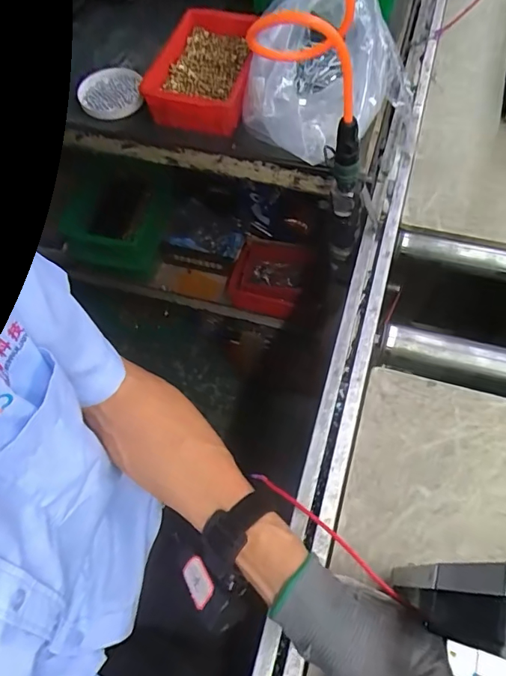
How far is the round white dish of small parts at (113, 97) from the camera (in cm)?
72.2
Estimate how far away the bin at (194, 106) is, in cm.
69.8
